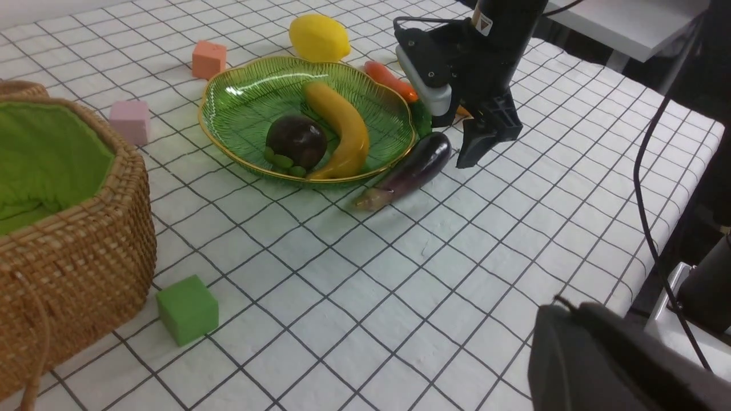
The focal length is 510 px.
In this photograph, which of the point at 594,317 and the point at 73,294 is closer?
the point at 594,317

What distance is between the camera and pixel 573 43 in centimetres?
122.6

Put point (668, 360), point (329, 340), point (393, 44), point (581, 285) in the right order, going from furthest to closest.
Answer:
1. point (393, 44)
2. point (581, 285)
3. point (329, 340)
4. point (668, 360)

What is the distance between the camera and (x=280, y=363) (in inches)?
16.54

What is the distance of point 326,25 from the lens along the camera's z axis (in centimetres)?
70.7

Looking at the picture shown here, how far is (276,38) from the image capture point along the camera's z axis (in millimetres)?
824

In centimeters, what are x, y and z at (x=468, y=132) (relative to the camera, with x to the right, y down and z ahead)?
(9.7, -7.8, 50.8)

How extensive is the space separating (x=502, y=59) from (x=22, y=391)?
1.524 ft

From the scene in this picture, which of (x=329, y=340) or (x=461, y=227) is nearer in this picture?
(x=329, y=340)

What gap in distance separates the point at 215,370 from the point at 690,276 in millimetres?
491

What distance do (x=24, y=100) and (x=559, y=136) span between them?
653mm

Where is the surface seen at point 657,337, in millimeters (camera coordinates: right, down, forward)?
(287, 125, 518)

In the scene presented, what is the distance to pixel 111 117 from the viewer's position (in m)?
0.55

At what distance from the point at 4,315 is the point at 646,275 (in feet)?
1.92

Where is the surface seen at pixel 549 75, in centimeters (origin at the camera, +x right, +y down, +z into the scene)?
(31.4, -24.0, 90.6)

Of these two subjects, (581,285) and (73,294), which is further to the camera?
(581,285)

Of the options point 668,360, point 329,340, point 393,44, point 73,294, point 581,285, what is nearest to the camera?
point 668,360

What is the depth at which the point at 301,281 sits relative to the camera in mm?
484

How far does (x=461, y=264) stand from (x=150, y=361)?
0.30 meters

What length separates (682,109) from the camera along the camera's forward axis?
89.4cm

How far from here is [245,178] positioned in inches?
22.58

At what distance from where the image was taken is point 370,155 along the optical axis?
2.024 ft

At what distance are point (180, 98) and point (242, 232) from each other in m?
0.25
